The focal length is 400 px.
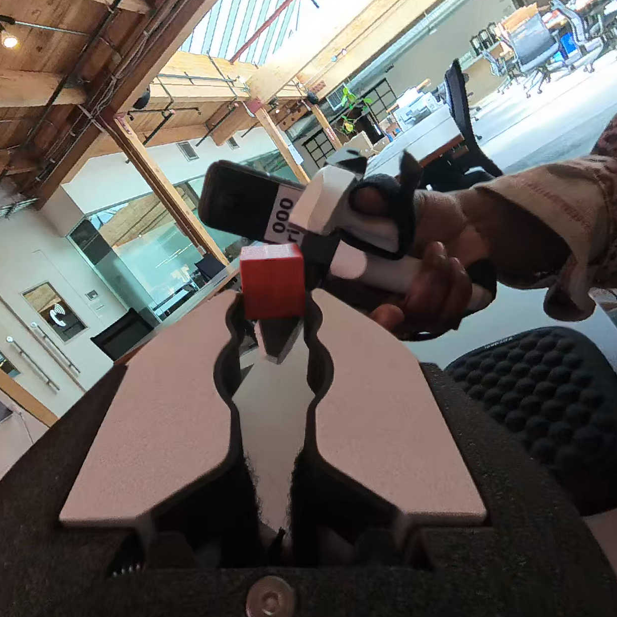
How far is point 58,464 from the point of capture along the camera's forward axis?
0.067 metres

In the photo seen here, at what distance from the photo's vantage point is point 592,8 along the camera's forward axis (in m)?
4.839

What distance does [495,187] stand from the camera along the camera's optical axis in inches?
11.07

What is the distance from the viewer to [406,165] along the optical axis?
19.5 cm

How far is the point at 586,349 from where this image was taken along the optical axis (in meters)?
0.315

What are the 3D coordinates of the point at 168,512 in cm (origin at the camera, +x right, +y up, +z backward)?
(-2.3, -3.3, -6.2)

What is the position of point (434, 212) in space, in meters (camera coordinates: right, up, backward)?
(0.072, 0.055, -0.250)

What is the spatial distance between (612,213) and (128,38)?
16.658ft

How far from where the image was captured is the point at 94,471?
0.217 feet

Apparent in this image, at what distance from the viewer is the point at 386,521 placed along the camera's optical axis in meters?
0.064

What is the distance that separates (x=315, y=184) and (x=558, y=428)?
219 millimetres

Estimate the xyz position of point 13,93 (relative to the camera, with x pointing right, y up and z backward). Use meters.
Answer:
(-2.731, 1.959, -3.531)

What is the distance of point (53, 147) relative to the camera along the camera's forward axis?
4.756 metres

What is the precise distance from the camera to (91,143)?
464.1 cm
